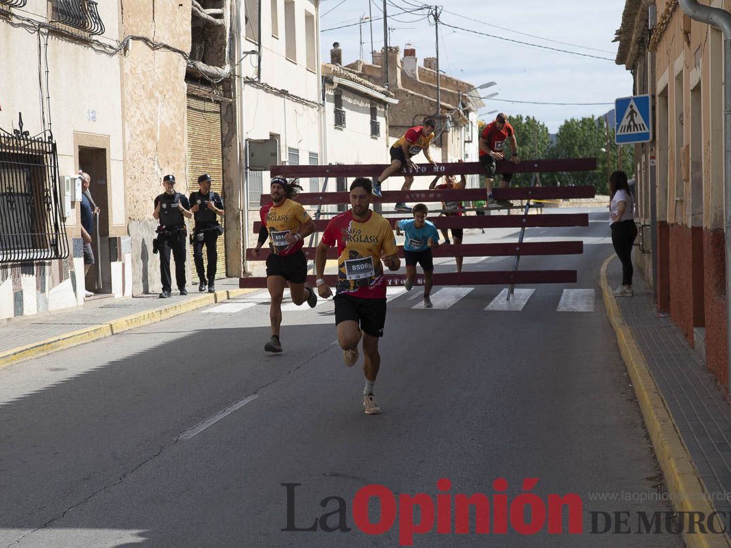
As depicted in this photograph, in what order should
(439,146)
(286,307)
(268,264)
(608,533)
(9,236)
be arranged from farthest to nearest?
(439,146), (286,307), (9,236), (268,264), (608,533)

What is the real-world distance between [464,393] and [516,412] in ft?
2.94

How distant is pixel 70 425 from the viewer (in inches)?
309

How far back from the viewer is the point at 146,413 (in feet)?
26.9

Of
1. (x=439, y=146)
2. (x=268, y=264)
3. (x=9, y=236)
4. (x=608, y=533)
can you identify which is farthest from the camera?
(x=439, y=146)

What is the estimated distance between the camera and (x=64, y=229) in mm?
15299

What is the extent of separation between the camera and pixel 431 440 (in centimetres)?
710

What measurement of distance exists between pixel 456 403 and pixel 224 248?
1480 centimetres

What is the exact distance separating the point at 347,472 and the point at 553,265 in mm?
19067

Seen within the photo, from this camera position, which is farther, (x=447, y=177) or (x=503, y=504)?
(x=447, y=177)

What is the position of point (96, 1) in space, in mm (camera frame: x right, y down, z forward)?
(-4432, -4494, 16746)

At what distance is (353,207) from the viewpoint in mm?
8164

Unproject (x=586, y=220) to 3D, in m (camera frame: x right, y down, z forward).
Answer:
(3.54, -0.86, 16.36)

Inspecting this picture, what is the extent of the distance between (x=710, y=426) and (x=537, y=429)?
4.02 feet

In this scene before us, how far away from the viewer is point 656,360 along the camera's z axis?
9.49 metres

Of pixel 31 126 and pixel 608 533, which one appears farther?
pixel 31 126

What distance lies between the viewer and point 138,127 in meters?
18.2

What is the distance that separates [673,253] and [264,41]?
48.9 feet

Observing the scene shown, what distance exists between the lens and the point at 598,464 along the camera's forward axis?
645cm

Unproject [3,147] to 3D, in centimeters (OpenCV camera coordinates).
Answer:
(-494, -172, 1382)

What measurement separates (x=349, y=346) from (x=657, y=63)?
8691mm

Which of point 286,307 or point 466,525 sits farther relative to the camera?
point 286,307

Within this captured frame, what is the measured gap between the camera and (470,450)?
6.80 metres
